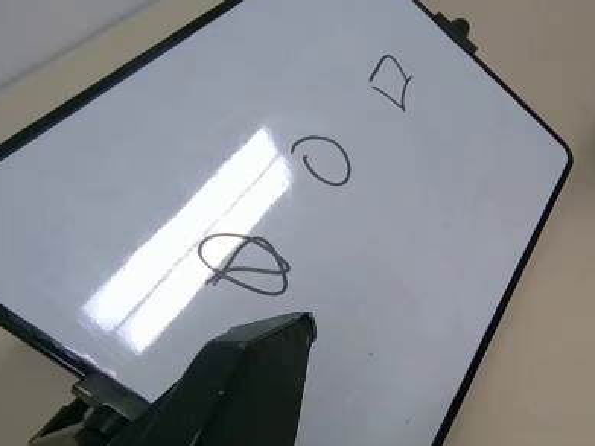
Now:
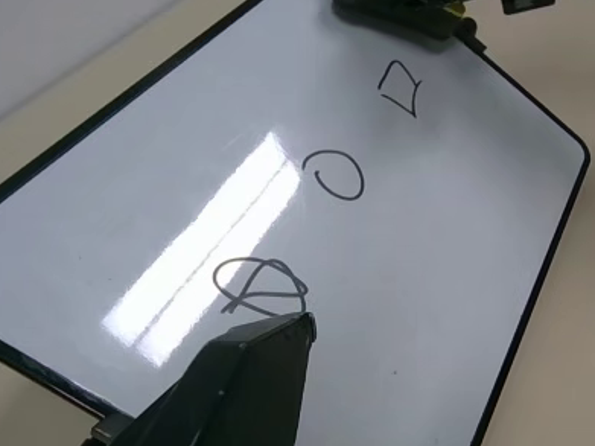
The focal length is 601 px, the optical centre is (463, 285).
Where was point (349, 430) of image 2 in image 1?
[324, 406]
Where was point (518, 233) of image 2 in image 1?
[498, 228]
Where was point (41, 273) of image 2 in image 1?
[33, 238]
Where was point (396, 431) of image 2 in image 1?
[370, 410]
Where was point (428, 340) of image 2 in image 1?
[405, 325]
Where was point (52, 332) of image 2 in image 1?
[41, 295]
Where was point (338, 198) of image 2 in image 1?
[325, 183]
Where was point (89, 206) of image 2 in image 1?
[82, 176]
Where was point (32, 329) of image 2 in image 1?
[21, 291]
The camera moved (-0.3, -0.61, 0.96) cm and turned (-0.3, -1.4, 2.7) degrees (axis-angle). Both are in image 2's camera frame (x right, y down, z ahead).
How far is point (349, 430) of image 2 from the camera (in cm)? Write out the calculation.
In image 1: (324, 406)
Lens distortion: small
Corrected for the turn = (324, 406) rotated by (0.3, 1.4, -2.7) degrees = (345, 408)
Parallax in y = 408 − 430 = -22 px
Pixels from centre = 408 − 285 = 123 px
Depth = (focal length × move down − pixels from centre × move ahead) ÷ parallax = (601 × (-0.61) − 123 × 0.96) ÷ (-22) = (-366.61 − 118.08) ÷ (-22) = -484.69 ÷ (-22) = 22.0 cm
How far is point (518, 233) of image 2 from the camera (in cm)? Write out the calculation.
In image 1: (498, 228)
Lens distortion: small
Corrected for the turn = (498, 228) rotated by (0.3, 1.4, -2.7) degrees = (510, 223)
Parallax in y = 223 − 233 = -10 px
Pixels from centre = 223 − 285 = -62 px
Depth = (focal length × move down − pixels from centre × move ahead) ÷ parallax = (601 × (-0.61) − (-62) × 0.96) ÷ (-10) = (-366.61 − (-59.52)) ÷ (-10) = -307.09 ÷ (-10) = 30.7 cm
